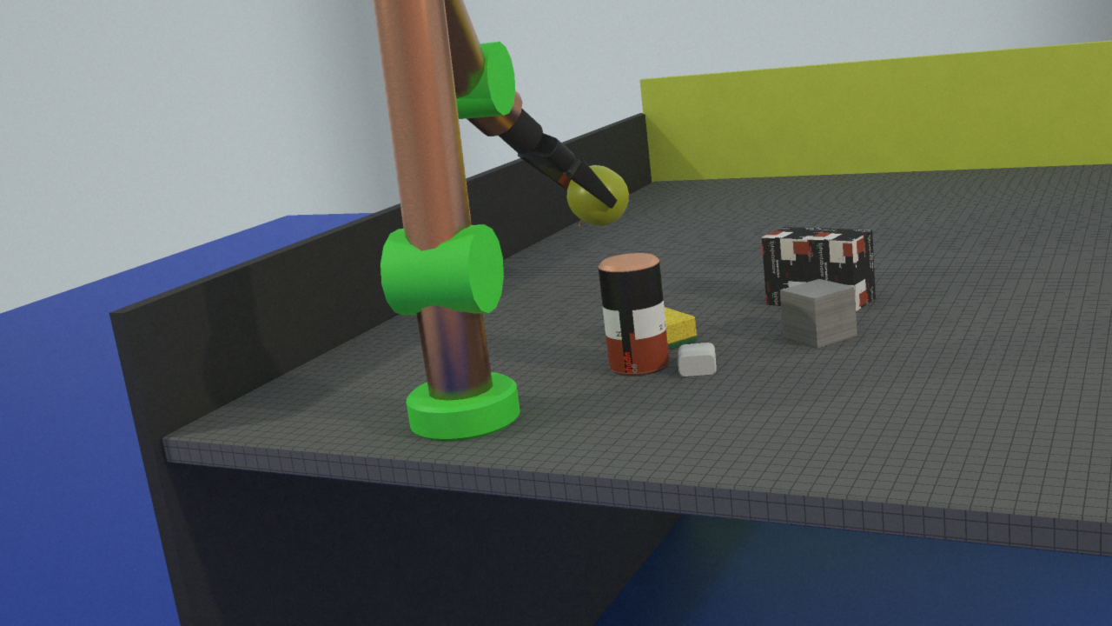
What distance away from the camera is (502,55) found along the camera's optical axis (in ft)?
4.51

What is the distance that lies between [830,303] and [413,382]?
1.547ft

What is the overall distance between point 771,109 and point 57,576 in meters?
1.92

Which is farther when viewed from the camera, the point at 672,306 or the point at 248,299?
the point at 672,306

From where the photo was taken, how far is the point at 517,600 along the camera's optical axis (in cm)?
197.2

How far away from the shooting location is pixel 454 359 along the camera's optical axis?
113.9 centimetres

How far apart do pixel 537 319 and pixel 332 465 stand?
444 mm

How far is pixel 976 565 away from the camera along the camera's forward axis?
228.3 centimetres

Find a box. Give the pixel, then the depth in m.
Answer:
[818, 260], 1.404 m

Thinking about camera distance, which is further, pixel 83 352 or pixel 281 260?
pixel 83 352

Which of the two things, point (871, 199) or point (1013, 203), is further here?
point (871, 199)

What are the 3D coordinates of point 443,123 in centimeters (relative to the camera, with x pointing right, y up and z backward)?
(-10.5, 17.6, -109.3)

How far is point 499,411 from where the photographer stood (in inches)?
45.12

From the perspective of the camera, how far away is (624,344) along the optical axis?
1.25 metres

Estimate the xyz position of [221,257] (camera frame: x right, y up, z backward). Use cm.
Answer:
(-180.6, 29.7, -633.0)

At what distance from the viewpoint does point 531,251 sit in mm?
1935

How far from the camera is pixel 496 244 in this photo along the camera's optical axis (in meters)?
1.16

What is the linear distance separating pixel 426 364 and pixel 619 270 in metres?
0.23

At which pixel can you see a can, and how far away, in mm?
(633,314), 1240 mm
